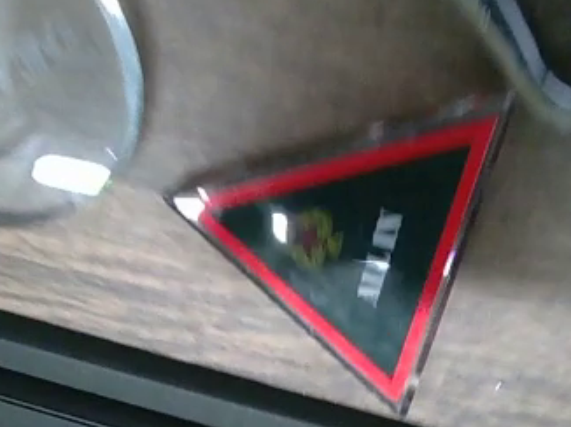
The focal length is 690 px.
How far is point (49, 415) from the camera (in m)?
0.174
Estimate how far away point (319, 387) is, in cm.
15.9
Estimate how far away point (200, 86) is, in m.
0.137
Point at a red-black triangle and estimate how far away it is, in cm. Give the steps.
Position in the image: (351, 237)
Edges: (217, 184), (455, 263)
Span in the image = √((455 - 217)² + (263 - 184)²) = 251 px
Real span ≈ 4.9 cm
Distance from the camera = focal length × real span / span in the image = 690 × 4.9 / 251 = 13.5 cm
